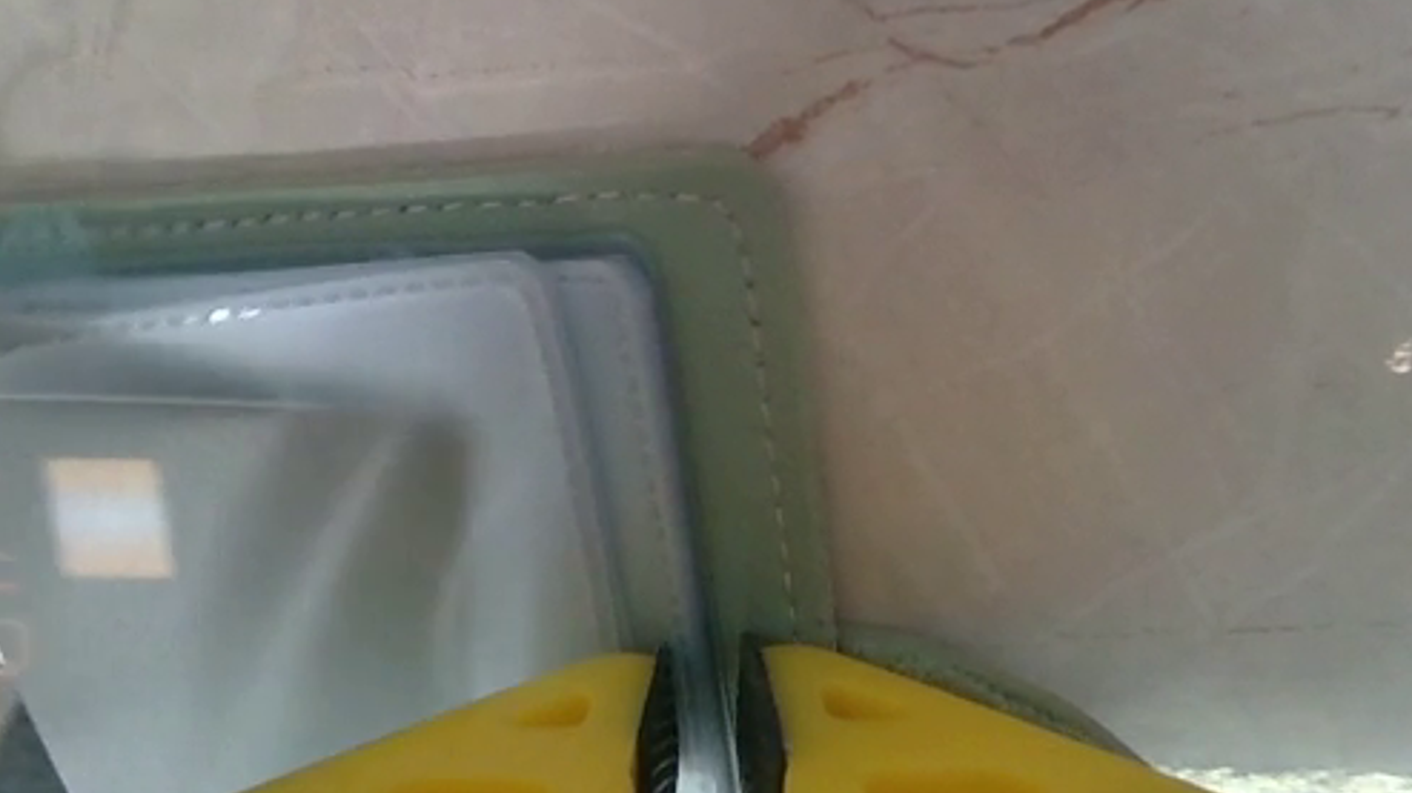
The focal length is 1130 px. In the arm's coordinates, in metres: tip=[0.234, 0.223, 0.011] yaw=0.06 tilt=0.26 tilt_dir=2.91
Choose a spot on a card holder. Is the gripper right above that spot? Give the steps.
Card holder: at (771, 402)
Going straight down, the gripper lands at: (706, 701)
Offset right in the image ~ 0.005 m
Offset up in the image ~ 0.027 m
Image right, in the arm's axes = (cos(yaw), sin(yaw)) = (cos(0.06), sin(0.06)) = (0.998, 0.060)
Image up, in the arm's axes = (-sin(yaw), cos(yaw)) = (-0.060, 0.998)
Move = offset right * image right + offset up * image up = 0.005 * (0.998, 0.060) + 0.027 * (-0.060, 0.998) = (0.003, 0.027) m
Target = tip + move = (0.234, 0.223) + (0.003, 0.027) = (0.237, 0.250) m
Length of the move = sqrt(0.003**2 + 0.027**2) = 0.027 m
Lined up (within 0.02 m)? 0.027 >= 0.02, so no
